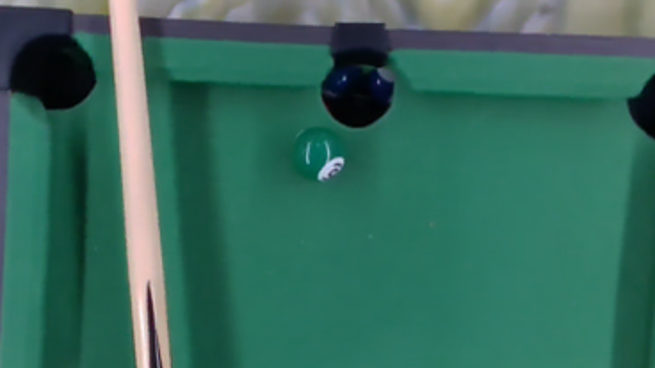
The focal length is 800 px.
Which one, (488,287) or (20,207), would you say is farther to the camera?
(488,287)

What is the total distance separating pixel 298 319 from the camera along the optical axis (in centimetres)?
39.8

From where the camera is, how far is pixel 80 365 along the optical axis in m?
0.394

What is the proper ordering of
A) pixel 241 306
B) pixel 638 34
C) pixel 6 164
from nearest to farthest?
pixel 6 164, pixel 241 306, pixel 638 34

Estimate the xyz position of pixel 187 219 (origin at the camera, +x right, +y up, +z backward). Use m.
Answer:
(-0.069, -0.018, -0.394)

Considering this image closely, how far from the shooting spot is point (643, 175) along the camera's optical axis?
0.400m

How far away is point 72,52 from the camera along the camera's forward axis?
0.391 metres

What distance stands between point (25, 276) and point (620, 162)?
290 mm

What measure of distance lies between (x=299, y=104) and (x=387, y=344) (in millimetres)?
126

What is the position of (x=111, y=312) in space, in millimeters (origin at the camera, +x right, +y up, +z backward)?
(-108, -64, -394)

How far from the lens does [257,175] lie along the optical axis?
0.394 meters

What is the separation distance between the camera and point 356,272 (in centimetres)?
39.8

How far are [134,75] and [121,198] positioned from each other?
6.5 centimetres

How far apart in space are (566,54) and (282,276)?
6.64 inches

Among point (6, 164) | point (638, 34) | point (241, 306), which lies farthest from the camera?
point (638, 34)

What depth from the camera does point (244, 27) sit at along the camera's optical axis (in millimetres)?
374

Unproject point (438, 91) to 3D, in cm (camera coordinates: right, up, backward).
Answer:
(5.1, 4.3, -38.0)

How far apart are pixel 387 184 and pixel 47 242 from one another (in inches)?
6.61

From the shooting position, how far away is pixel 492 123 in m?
0.396

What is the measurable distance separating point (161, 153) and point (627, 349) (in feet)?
0.811

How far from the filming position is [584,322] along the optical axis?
40.2cm

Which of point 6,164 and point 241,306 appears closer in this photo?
point 6,164

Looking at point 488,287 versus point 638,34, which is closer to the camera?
point 488,287
